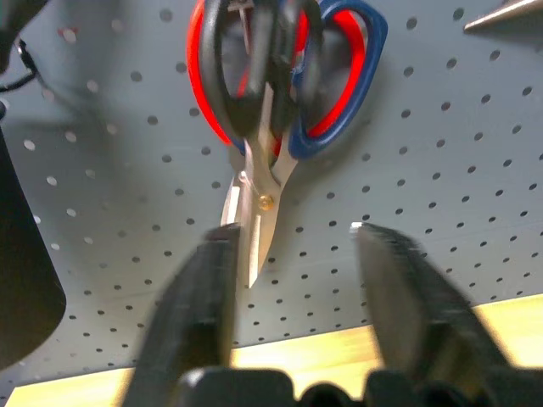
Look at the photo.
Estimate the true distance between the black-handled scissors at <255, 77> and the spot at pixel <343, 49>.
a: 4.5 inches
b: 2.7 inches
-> b
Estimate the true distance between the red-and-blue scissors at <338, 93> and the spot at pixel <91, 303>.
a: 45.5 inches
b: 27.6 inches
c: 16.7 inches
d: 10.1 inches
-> d
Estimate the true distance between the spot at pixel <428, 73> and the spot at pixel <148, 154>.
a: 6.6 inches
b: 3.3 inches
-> a
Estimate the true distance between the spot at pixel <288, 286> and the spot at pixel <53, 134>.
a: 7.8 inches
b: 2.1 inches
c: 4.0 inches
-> a
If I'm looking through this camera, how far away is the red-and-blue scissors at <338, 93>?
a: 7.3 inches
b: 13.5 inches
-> a
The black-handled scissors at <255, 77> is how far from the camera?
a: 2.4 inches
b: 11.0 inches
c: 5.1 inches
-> c
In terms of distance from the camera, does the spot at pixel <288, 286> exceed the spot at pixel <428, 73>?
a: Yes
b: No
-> a
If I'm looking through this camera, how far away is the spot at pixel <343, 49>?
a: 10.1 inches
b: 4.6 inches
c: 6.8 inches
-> c
